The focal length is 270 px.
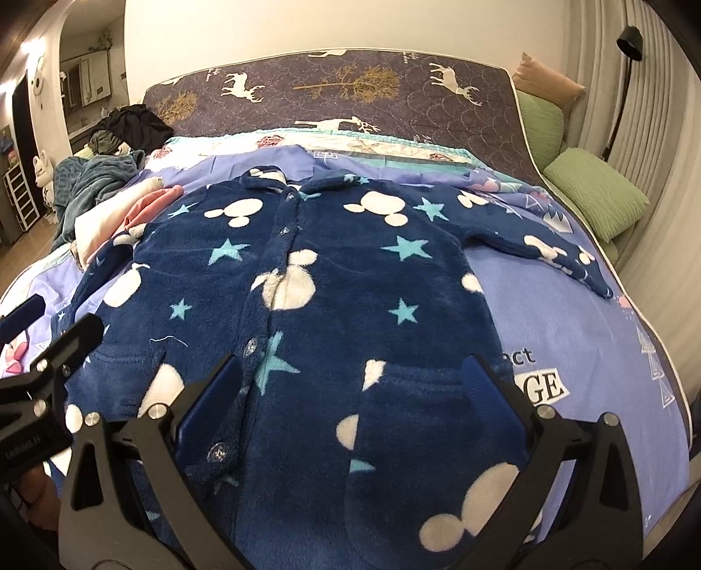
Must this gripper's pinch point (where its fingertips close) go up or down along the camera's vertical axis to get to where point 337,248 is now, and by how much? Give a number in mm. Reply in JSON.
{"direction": "up", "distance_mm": 70}

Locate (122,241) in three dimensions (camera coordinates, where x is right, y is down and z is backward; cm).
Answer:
(-32.5, -5.2, -27.8)

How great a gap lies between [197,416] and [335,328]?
0.508 feet

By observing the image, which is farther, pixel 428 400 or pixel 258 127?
pixel 258 127

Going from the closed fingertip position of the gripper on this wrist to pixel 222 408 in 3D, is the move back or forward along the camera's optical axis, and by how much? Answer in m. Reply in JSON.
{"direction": "back", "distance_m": 0.043}

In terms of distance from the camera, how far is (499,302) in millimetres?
260

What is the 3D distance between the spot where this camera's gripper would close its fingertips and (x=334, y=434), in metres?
0.073

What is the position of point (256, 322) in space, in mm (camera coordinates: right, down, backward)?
(-77, 36, -210)

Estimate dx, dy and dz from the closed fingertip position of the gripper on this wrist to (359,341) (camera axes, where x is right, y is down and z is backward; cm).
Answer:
(0.6, 1.4, -8.3)

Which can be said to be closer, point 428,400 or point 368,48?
point 428,400

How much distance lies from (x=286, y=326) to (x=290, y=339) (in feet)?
0.038

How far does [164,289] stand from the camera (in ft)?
0.784

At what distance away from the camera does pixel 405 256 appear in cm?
29.2

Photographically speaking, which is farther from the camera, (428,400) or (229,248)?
(229,248)

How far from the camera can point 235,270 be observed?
270 millimetres

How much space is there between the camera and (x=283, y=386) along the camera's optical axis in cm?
17.8

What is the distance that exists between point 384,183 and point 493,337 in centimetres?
31.2

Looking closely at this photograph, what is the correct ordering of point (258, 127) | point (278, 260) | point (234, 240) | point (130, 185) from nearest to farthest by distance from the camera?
point (278, 260) → point (234, 240) → point (130, 185) → point (258, 127)

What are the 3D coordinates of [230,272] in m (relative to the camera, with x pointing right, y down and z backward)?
(-0.128, -0.006, -0.266)

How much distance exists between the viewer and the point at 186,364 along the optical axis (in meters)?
0.182

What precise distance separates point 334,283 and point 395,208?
173 millimetres

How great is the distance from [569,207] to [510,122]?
0.503m

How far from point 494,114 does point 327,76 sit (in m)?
0.766

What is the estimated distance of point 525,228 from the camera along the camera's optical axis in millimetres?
379

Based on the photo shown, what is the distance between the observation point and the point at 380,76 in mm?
943

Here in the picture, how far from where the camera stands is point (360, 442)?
0.151 meters

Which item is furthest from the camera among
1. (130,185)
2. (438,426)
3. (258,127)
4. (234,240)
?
(258,127)
